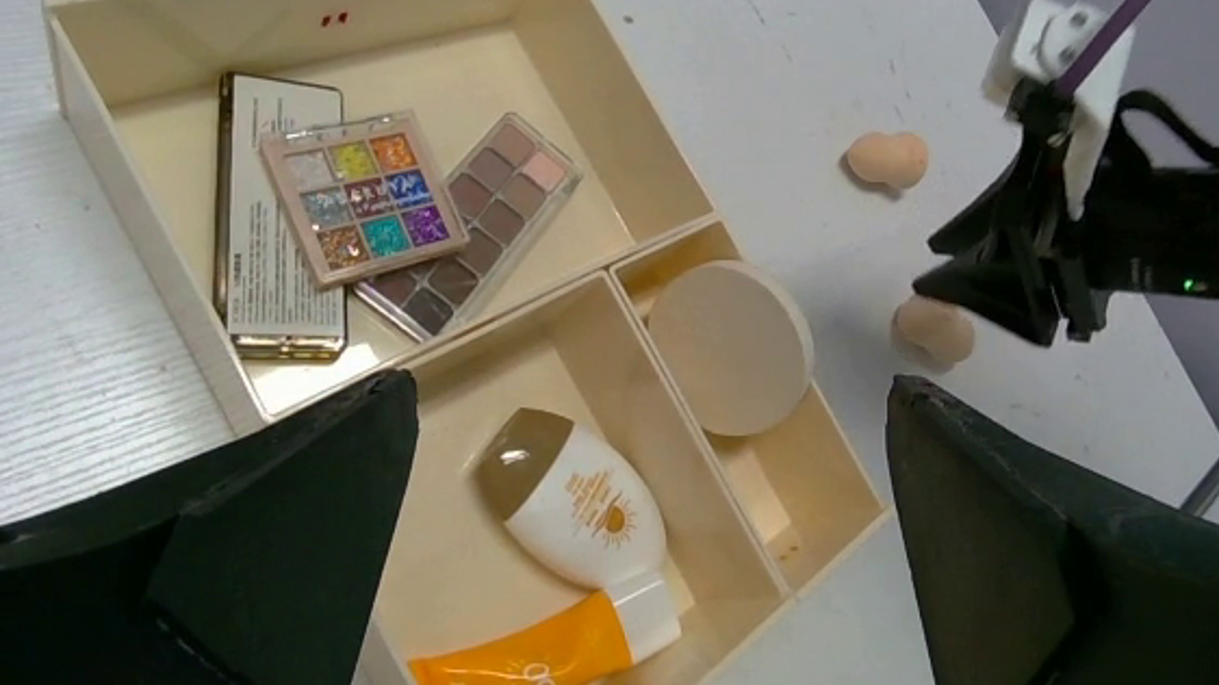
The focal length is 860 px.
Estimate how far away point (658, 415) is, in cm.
38.2
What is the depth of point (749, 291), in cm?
40.3
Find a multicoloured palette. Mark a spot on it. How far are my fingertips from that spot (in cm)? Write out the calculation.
Where the fingertips would meet: pixel (647, 390), depth ≈ 14.9 cm
Multicoloured palette: pixel (363, 200), depth ≈ 37.8 cm
Ahead = object depth - fingertip depth = 37.8 - 14.9 = 22.9 cm
Right of the fingertips ≈ -13.4 cm
Down from the fingertips ≈ -5.8 cm
Distance = sqrt(ahead^2 + right^2 + down^2) = sqrt(22.9^2 + (-13.4)^2 + (-5.8)^2) = 27.2 cm
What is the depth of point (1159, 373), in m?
0.708
